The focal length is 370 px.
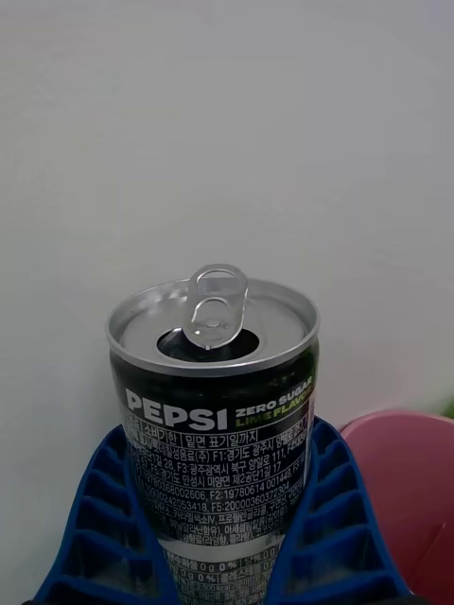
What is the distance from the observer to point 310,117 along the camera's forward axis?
0.169 m

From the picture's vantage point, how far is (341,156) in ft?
0.606

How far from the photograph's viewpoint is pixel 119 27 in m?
0.126

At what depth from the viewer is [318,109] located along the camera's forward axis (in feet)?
0.554

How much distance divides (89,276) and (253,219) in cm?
8.0

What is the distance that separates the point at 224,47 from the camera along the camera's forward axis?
0.143 m

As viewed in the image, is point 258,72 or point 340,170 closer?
point 258,72

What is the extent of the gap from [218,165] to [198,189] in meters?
0.013

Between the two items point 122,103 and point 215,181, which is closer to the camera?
point 122,103

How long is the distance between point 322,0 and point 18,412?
0.220 metres

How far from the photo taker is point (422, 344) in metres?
0.287

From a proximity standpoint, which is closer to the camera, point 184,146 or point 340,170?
point 184,146

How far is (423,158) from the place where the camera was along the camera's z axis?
20.8 centimetres

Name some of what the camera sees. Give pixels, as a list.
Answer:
- can (216, 416)

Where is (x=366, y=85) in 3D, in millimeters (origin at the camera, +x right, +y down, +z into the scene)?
(67, -104, 174)

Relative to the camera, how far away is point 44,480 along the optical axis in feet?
0.618

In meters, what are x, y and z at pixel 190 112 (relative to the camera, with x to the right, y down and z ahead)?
(-0.014, -0.076, 0.147)

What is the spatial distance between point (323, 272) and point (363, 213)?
0.039 m
